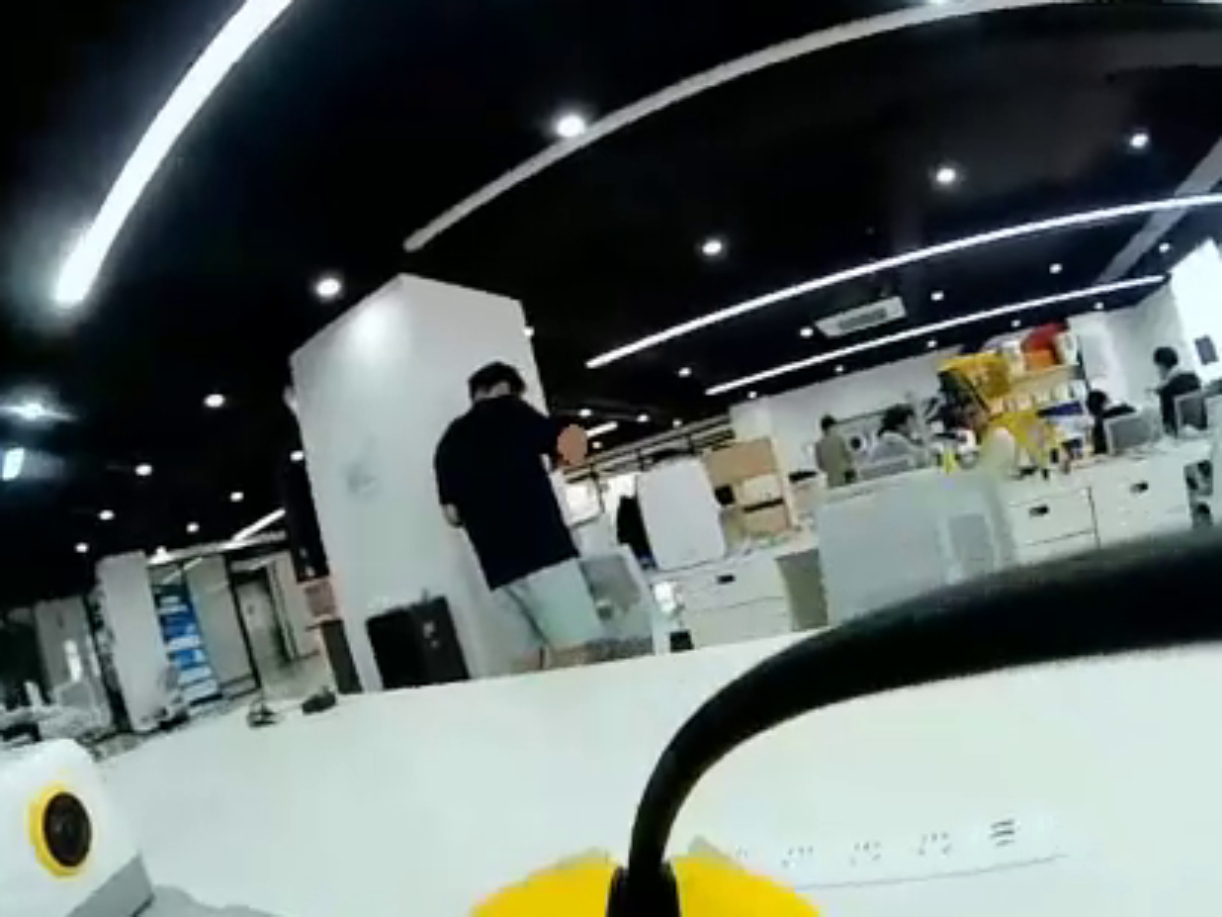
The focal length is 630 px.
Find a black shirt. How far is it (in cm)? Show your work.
Pixel: (493, 476)
Opposite edges: (488, 402), (517, 578)
Span in the image = √((517 − 488)² + (578 − 402)²) = 178 px
True span ≈ 71.4 cm
Depth = focal length × true span ÷ span in the image = 630 × 71.4 ÷ 178 = 252.7 cm
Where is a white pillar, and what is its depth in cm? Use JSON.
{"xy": [381, 378], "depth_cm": 285.9}
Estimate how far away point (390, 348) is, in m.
2.823
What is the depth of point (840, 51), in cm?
212.5
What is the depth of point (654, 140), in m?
2.767
